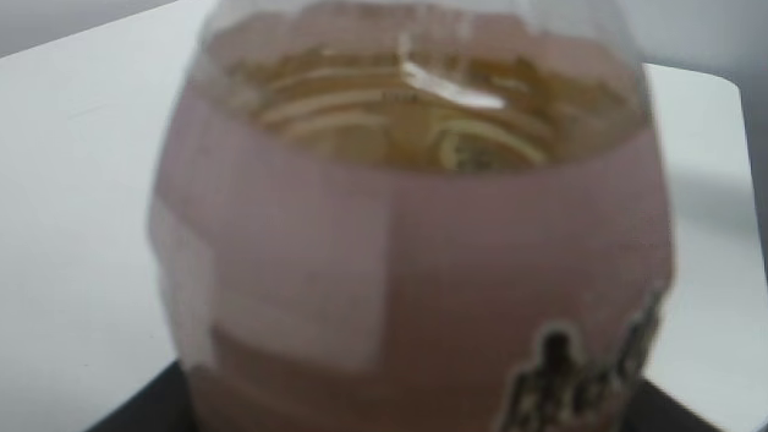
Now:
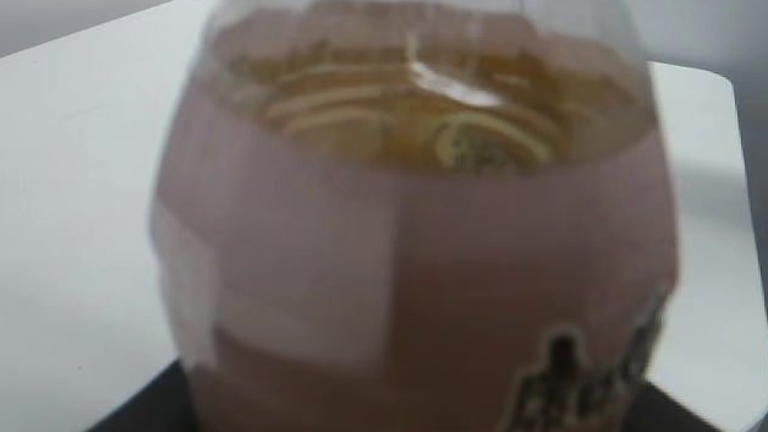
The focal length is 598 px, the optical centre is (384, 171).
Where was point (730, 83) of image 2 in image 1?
[737, 89]
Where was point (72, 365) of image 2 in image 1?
[73, 363]
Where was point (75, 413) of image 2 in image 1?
[75, 411]
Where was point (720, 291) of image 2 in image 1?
[723, 296]
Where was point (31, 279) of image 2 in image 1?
[32, 277]
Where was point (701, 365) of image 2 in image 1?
[704, 369]
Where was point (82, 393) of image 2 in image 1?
[82, 391]
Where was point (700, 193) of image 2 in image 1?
[703, 198]
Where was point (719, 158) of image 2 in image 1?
[723, 165]
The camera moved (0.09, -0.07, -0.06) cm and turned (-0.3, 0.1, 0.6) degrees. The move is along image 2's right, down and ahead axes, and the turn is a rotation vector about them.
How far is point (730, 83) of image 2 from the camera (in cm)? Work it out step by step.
Same point in image 1: (737, 89)
Lens distortion: small
Corrected for the turn = (737, 89) rotated by (0.3, -0.1, -0.6) degrees = (735, 82)
Disparity in x = 735 - 730 = 5 px, too small to triangulate
Estimated depth ~ 42.7 cm
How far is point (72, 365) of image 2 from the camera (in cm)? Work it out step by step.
Same point in image 1: (73, 363)
Lens distortion: small
Corrected for the turn = (73, 363) rotated by (0.3, -0.1, -0.6) degrees = (74, 363)
Disparity in x = 74 - 72 = 2 px, too small to triangulate
Estimated depth ~ 20.8 cm
